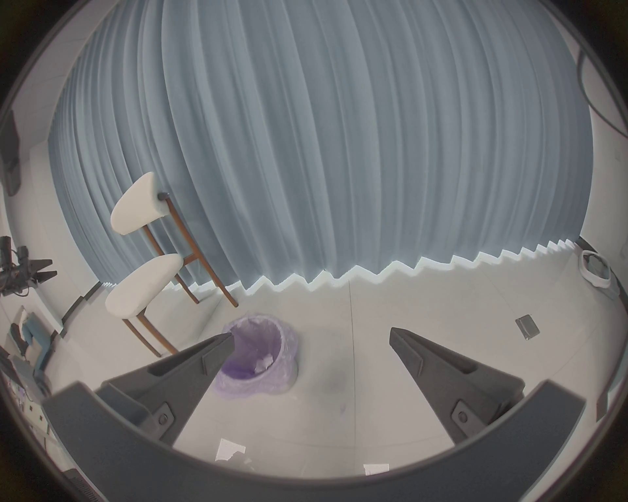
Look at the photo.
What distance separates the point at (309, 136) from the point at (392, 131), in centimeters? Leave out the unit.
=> 30.0
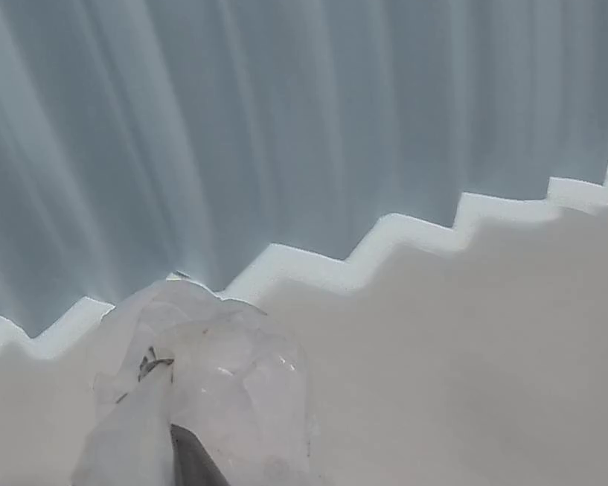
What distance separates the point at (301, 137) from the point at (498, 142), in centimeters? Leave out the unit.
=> 33.8
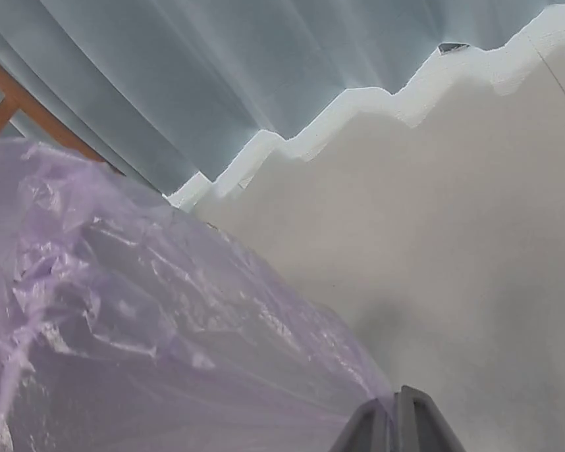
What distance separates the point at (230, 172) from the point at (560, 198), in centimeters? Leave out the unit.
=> 58.4
